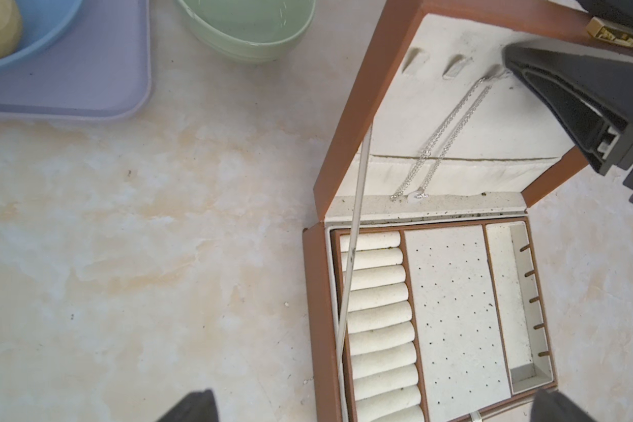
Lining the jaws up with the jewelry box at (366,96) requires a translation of 0.2 cm right and 5.6 cm up.
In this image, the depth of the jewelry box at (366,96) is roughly 17.2 cm.
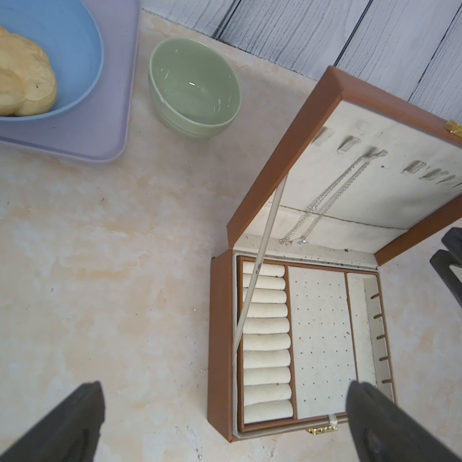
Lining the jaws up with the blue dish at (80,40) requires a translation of 16.1 cm left and 14.3 cm up.
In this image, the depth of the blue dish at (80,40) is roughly 31.1 cm.
